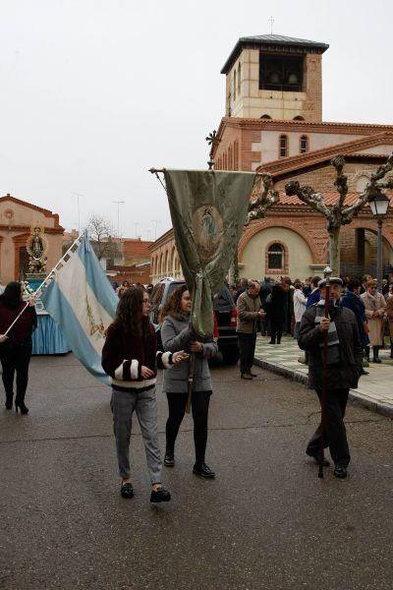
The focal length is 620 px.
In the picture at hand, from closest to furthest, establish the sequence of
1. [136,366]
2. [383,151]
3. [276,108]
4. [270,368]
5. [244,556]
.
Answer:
[244,556], [136,366], [270,368], [383,151], [276,108]

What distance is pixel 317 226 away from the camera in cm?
2981

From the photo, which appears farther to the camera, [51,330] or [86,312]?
[51,330]

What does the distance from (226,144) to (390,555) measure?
4414 centimetres

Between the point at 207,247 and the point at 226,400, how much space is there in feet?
14.2

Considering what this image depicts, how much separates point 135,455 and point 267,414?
2.63 m

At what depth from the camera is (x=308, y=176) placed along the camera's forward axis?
114 feet

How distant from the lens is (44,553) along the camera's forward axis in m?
3.95

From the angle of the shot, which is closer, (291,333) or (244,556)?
(244,556)

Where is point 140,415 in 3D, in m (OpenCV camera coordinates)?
(-0.45, 0.98, 5.03)

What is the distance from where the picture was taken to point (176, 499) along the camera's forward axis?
4.99 metres

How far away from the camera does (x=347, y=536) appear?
13.9ft

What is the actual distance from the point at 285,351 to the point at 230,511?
10.9 metres

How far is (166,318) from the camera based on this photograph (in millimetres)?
5809

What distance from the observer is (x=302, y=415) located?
327 inches

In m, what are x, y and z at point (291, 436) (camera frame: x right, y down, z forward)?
(1.10, 1.63, 7.13)

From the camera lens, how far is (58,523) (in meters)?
4.44

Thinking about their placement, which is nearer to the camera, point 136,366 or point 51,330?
point 136,366

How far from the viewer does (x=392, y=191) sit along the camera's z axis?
32.5m

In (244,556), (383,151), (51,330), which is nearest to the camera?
(244,556)

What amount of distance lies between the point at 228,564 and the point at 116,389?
5.78 feet

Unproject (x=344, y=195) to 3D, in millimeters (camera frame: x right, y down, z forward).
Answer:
(3359, -2266, 14008)

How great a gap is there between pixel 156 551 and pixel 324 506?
151 centimetres
